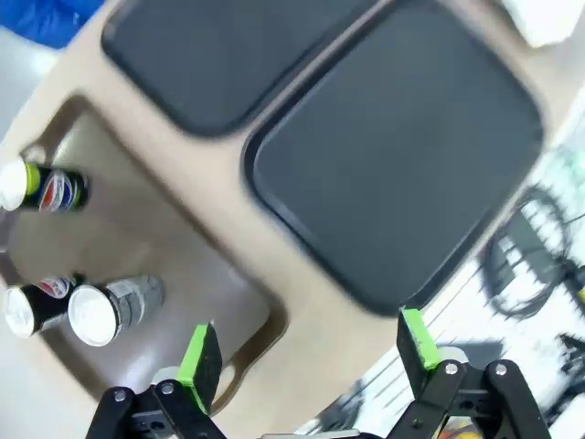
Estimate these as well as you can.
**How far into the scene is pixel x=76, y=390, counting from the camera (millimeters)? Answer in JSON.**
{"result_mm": 365}

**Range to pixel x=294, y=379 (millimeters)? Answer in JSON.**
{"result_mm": 366}

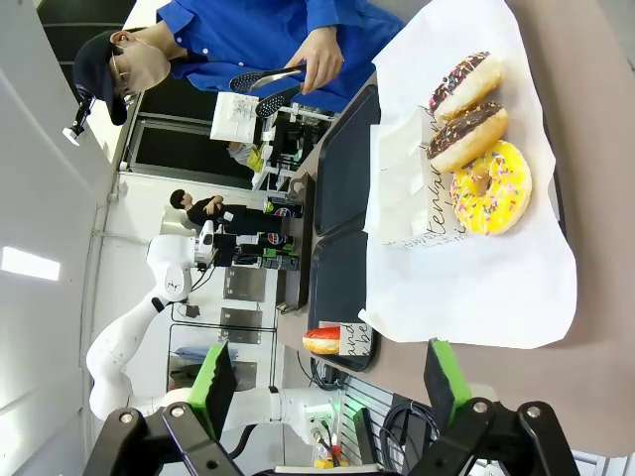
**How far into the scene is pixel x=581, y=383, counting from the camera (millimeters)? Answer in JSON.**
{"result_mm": 211}

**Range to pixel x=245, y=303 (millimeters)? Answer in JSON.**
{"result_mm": 3440}

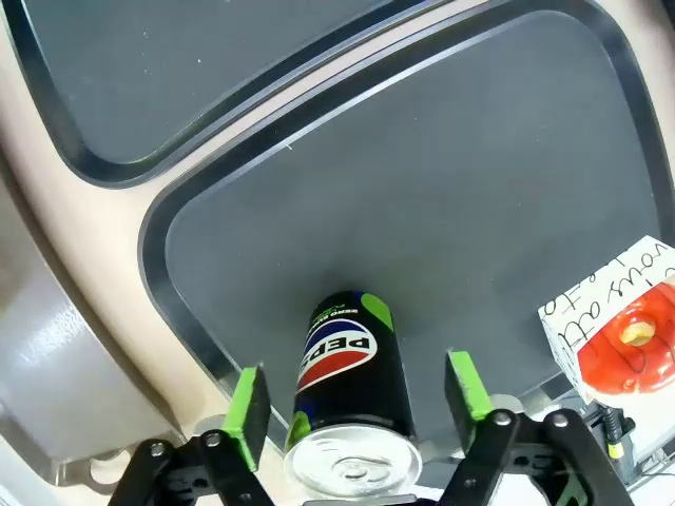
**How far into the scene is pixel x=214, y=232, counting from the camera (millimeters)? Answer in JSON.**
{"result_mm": 217}

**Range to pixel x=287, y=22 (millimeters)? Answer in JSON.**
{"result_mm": 173}

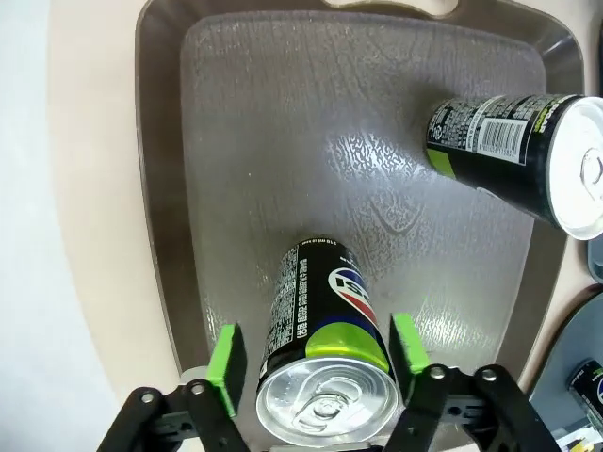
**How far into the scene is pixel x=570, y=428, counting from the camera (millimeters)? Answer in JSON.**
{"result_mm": 359}

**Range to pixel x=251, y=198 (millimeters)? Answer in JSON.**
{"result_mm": 204}

